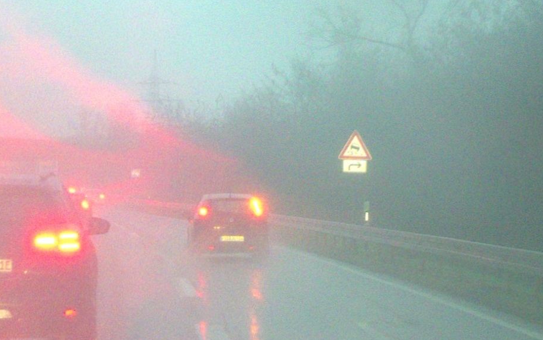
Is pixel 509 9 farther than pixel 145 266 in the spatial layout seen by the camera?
Yes

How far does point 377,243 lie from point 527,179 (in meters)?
4.02

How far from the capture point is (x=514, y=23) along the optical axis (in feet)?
164

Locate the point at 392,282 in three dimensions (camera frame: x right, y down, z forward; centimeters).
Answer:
(301, 277, 5037)

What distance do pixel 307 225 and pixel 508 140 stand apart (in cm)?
542

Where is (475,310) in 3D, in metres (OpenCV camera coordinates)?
(5.04, 3.45, 50.17)

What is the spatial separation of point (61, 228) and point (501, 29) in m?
35.4

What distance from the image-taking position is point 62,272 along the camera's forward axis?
15905 mm

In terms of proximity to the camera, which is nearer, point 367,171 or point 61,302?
point 61,302

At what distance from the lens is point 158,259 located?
15996 mm

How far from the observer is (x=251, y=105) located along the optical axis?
50552mm

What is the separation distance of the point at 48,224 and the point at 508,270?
35.1 m

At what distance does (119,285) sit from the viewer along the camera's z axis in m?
16.1

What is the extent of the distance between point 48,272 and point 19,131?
111cm

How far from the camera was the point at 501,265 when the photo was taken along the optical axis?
50.2 m

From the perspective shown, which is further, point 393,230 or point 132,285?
point 393,230

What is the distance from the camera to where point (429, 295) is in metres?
50.3

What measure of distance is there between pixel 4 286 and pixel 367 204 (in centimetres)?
3494

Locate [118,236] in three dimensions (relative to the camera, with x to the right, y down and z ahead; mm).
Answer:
(-1197, 518, 15887)

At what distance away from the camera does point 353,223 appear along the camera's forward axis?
5053 cm

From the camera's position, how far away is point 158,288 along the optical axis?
15999 mm
